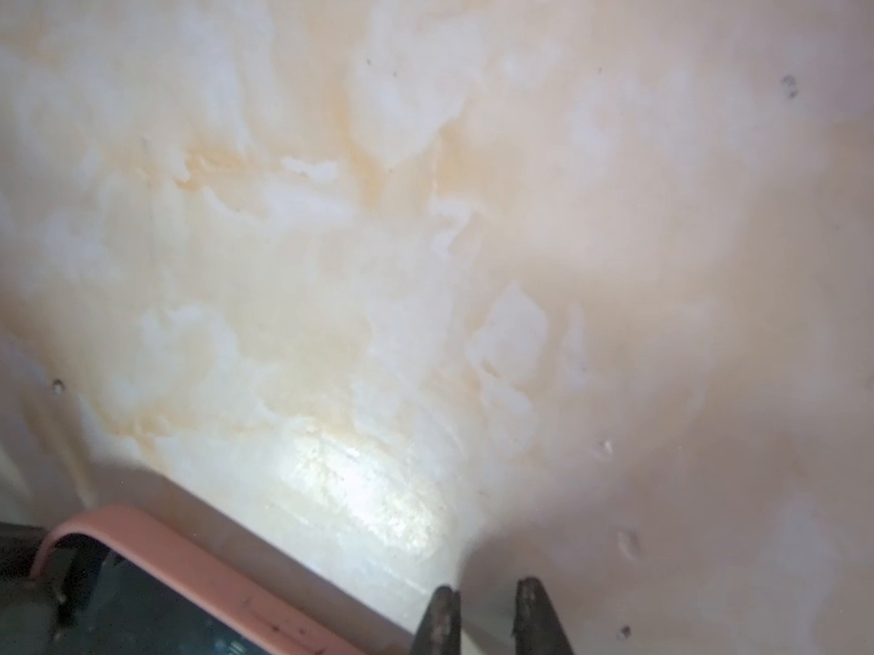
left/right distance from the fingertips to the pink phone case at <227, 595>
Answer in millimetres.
Left by 53 millimetres
